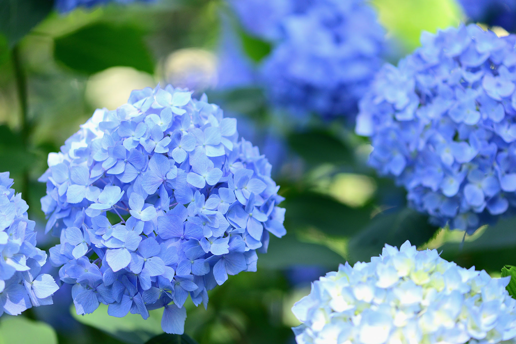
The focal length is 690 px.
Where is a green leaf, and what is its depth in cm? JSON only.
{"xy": [103, 48], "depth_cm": 73.3}
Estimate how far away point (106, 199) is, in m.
0.484
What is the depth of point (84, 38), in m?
0.728
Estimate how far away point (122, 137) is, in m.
0.502
